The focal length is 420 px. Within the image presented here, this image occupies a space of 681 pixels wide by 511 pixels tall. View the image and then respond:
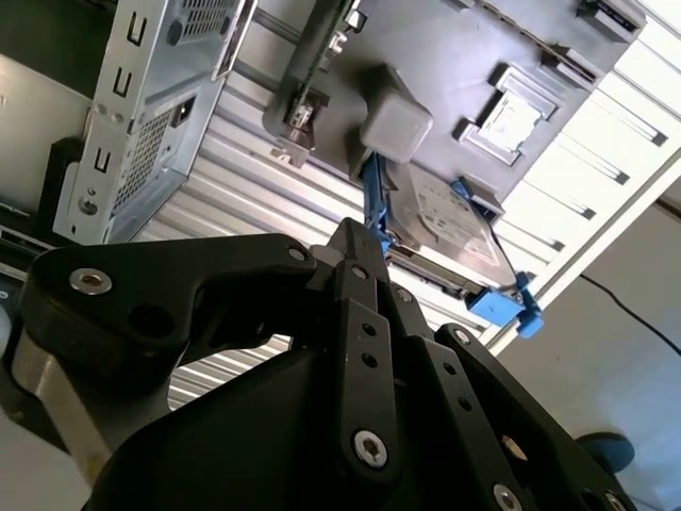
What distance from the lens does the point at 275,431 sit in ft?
0.22

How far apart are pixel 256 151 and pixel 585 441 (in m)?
2.11

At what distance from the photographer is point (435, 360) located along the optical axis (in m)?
0.09

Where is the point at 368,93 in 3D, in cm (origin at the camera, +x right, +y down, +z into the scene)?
(2.3, -12.5, 32.4)

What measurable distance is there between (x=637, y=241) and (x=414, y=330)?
4.886 feet

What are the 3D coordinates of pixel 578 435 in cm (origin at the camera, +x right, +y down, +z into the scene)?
(105.2, 79.9, 183.6)

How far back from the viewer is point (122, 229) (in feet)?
0.88

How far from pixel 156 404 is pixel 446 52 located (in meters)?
0.32

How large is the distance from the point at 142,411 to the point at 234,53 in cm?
30.5

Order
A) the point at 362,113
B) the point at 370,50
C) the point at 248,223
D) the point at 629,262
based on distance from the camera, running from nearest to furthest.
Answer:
the point at 370,50 → the point at 362,113 → the point at 248,223 → the point at 629,262

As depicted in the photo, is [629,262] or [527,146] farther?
[629,262]

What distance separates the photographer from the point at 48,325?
0.211 feet

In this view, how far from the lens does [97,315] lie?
0.06m

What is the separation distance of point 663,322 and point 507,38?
1.59 m

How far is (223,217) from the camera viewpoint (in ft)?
1.29

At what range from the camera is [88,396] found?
6.4cm

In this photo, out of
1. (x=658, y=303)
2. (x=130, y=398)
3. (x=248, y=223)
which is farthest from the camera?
(x=658, y=303)

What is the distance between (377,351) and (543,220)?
360 mm

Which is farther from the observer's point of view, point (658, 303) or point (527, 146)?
point (658, 303)

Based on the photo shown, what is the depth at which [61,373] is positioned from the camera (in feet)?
0.21

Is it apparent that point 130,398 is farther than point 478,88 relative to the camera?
No

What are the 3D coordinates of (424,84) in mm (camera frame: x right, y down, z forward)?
(65, -130, 322)

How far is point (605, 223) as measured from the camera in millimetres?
395
